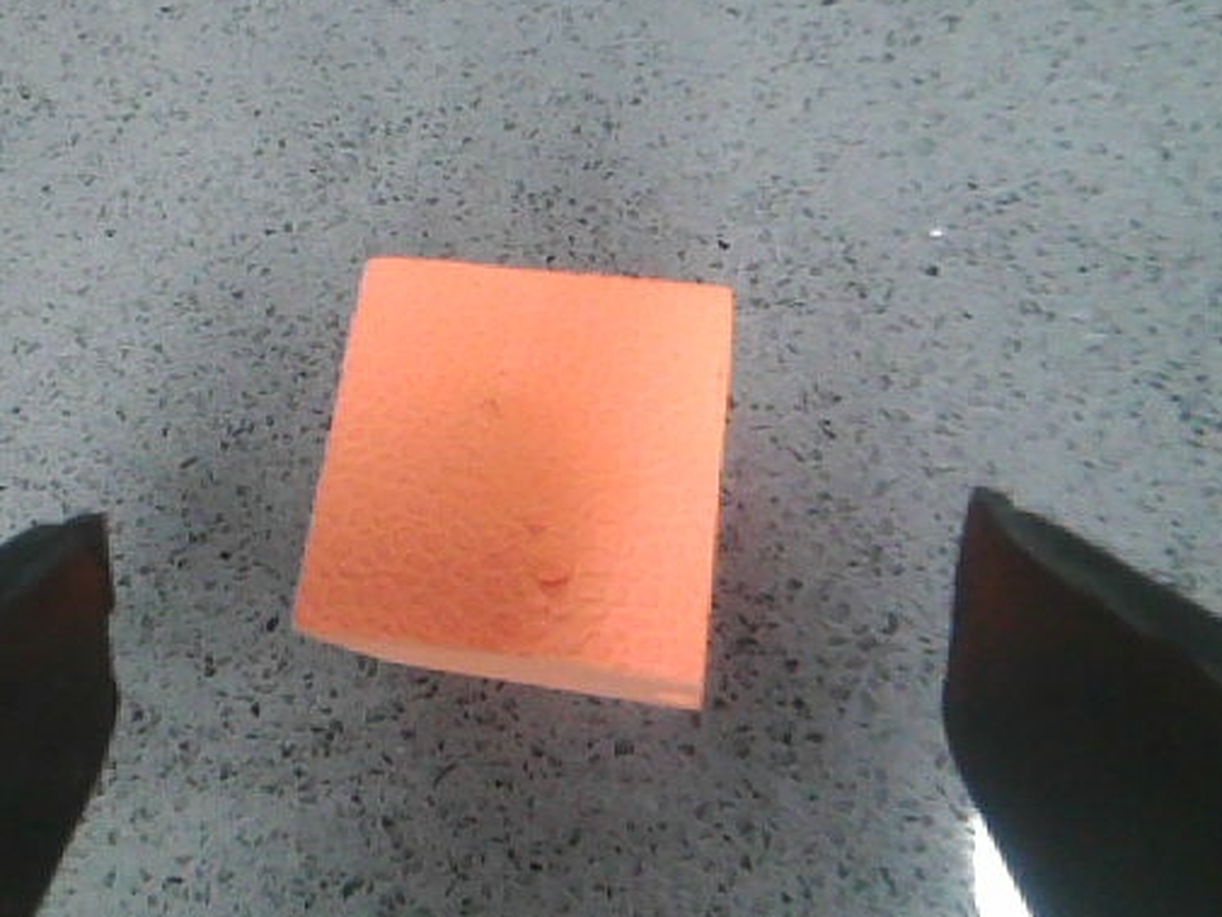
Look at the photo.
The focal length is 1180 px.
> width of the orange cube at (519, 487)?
58 mm
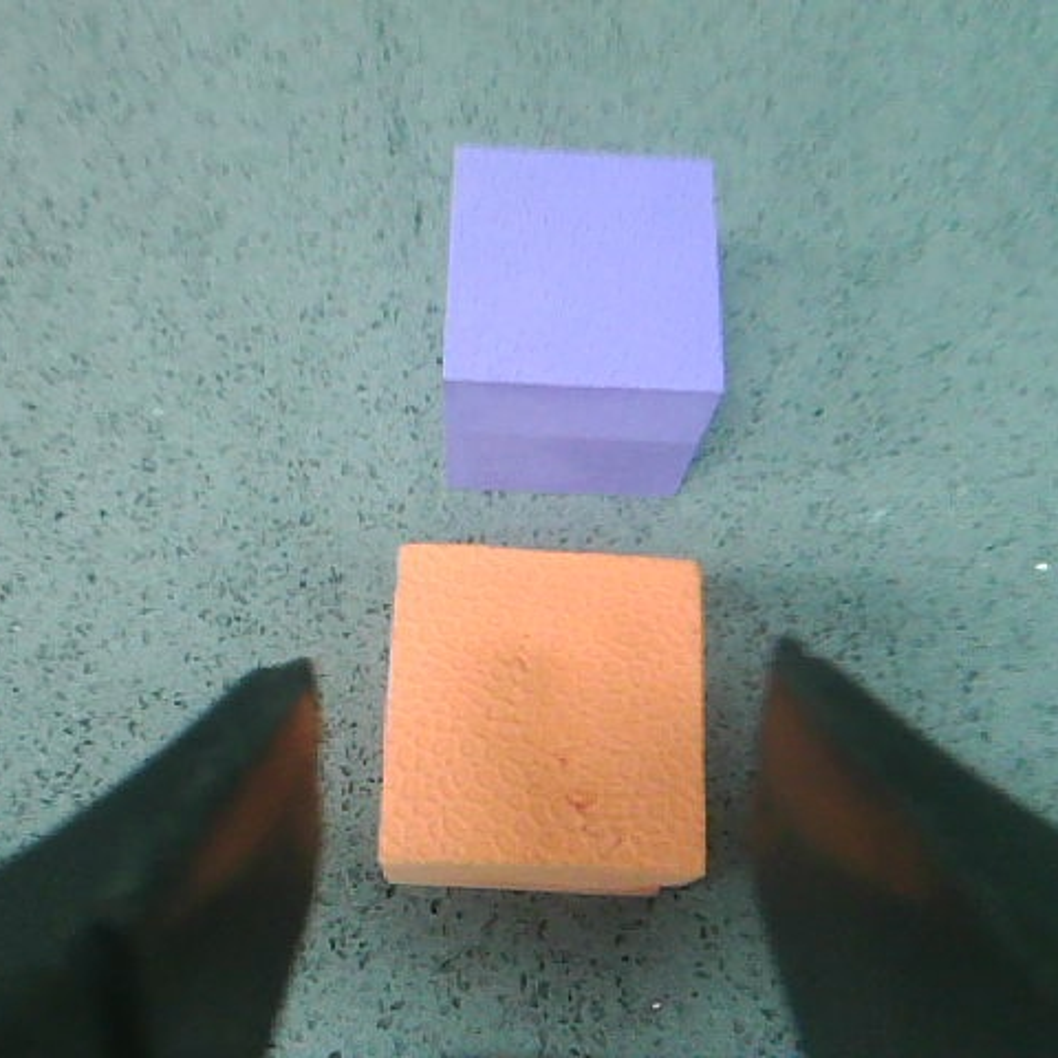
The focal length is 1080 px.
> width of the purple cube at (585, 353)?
59 mm
